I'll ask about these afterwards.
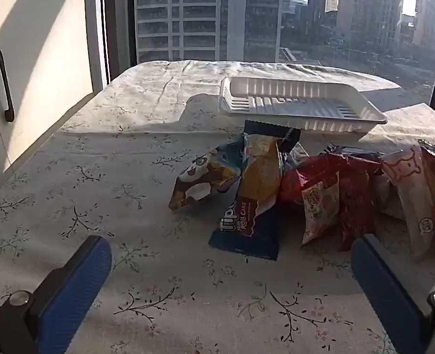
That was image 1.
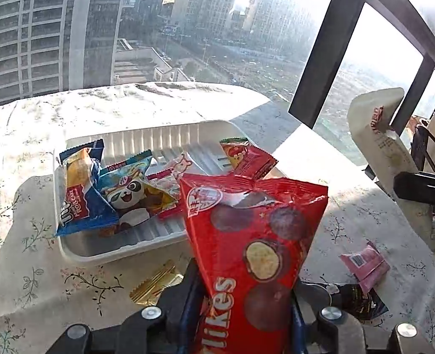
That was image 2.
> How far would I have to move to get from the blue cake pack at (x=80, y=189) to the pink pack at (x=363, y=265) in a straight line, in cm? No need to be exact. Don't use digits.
twenty-nine centimetres
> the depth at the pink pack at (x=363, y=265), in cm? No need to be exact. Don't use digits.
twenty-three centimetres
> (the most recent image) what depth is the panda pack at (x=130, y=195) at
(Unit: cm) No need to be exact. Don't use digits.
twenty-three centimetres
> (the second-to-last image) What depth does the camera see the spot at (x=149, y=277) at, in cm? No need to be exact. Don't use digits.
twenty-two centimetres
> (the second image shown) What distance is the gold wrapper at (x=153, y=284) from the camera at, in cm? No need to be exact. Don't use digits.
nineteen centimetres
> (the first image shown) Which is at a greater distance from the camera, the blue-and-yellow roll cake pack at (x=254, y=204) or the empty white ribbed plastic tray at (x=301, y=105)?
the empty white ribbed plastic tray
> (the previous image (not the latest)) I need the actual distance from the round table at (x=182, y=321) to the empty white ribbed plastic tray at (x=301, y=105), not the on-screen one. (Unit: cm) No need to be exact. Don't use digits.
forty-six centimetres
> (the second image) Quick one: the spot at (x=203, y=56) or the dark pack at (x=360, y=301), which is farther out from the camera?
the spot at (x=203, y=56)
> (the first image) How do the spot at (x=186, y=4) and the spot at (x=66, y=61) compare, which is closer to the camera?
the spot at (x=66, y=61)
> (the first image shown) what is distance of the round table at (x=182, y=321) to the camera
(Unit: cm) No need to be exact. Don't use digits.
nineteen centimetres
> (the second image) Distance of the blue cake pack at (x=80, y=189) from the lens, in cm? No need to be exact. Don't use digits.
twenty-one centimetres
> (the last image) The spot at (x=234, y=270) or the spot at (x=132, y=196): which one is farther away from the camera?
the spot at (x=132, y=196)
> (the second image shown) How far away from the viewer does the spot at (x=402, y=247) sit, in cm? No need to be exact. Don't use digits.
thirty-two centimetres
